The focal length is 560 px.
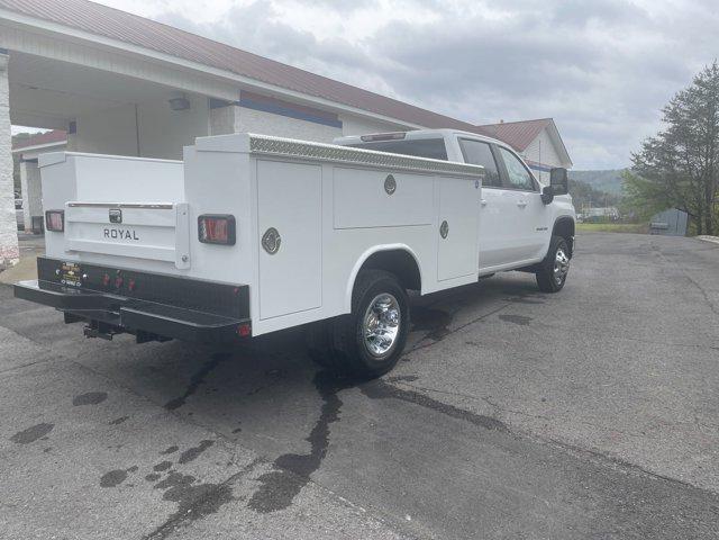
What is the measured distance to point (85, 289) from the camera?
4.28 m

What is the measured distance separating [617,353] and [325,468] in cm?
341

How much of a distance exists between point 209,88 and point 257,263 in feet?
32.1

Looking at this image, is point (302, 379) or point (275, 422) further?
point (302, 379)

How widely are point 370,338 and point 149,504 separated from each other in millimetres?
2149

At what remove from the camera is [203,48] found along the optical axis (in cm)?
1333

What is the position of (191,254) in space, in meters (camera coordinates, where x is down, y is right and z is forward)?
(-0.09, -1.05, 3.51)

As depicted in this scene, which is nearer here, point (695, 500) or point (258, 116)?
point (695, 500)

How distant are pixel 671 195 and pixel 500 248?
141 ft

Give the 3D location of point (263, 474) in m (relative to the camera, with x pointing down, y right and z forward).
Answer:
(1.11, -0.52, 3.07)

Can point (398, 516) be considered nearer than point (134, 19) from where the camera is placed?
Yes

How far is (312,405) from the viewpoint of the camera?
404 centimetres

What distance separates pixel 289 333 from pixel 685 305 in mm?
6073

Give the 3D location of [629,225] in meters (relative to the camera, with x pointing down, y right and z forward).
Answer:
(-3.97, 24.19, 50.44)

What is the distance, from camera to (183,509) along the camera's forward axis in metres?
2.75

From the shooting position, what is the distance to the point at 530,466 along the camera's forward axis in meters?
3.19

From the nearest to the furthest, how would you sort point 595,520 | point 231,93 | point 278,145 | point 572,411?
point 595,520
point 278,145
point 572,411
point 231,93

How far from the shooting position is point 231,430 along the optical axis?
3.64 m

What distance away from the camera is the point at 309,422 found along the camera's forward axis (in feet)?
12.3

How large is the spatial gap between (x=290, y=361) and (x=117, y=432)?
172 cm

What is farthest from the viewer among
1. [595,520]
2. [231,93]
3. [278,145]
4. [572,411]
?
[231,93]

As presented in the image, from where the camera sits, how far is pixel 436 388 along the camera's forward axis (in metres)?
4.39

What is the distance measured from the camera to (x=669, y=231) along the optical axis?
4128cm
